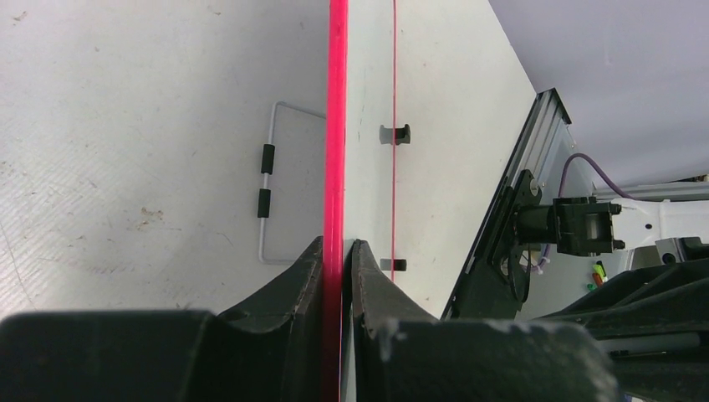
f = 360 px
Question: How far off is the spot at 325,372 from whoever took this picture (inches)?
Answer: 4.1 in

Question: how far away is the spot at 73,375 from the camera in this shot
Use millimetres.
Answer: 31 mm

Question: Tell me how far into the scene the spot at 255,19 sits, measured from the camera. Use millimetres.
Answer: 339 mm

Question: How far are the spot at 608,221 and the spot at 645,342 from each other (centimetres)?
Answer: 39.7 cm

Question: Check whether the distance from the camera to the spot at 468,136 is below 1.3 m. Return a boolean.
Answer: true

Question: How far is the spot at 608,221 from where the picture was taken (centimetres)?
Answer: 46.5 cm

